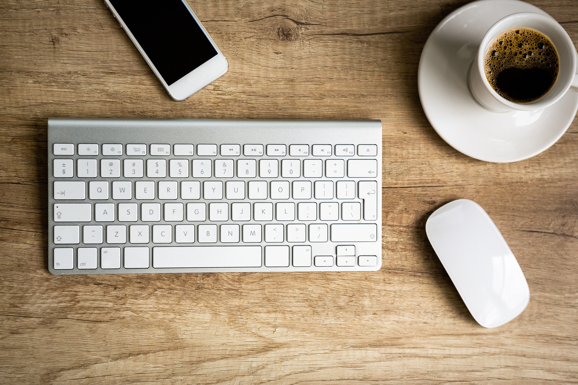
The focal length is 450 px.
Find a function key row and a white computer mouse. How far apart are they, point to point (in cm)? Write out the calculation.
Function key row: at (212, 150), depth ≈ 37.1 cm
White computer mouse: at (478, 262), depth ≈ 38.4 cm
Difference in the image plane ≈ 24.7 cm
Depth difference = 38.4 − 37.1 = 1.3 cm
Total distance = √(difference in the image plane² + depth difference²) = √(24.7² + 1.3²) = 24.7 cm
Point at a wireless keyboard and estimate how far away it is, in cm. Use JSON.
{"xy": [214, 194], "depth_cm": 37.3}
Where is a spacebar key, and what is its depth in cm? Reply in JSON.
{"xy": [207, 256], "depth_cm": 37.6}
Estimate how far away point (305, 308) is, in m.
0.40
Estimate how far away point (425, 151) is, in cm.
40.2
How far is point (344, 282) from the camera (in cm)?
40.5
